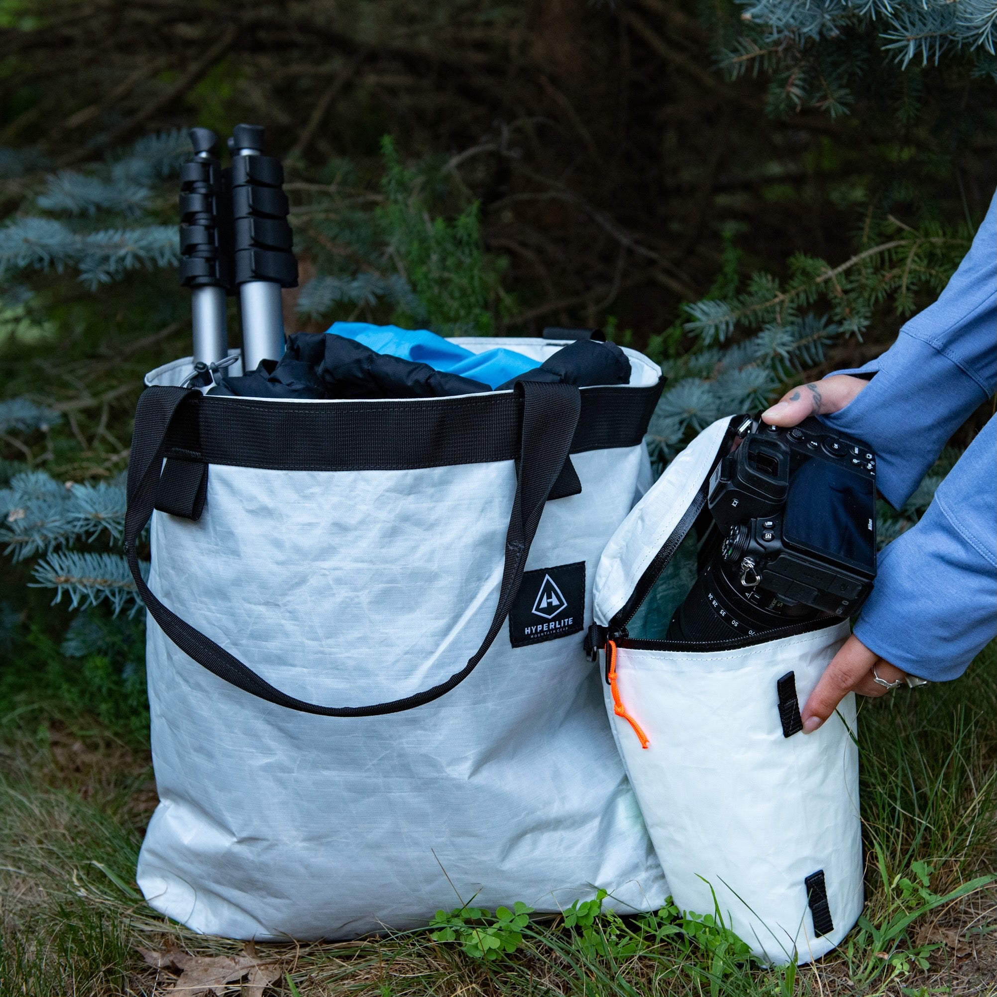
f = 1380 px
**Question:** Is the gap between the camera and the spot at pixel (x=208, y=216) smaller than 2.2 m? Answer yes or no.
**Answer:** Yes.

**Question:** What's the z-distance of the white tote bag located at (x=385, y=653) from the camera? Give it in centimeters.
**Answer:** 96 cm.

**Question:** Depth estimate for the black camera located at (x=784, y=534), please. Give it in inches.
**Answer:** 36 in.

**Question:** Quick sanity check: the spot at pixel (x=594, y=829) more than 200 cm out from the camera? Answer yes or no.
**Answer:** No.

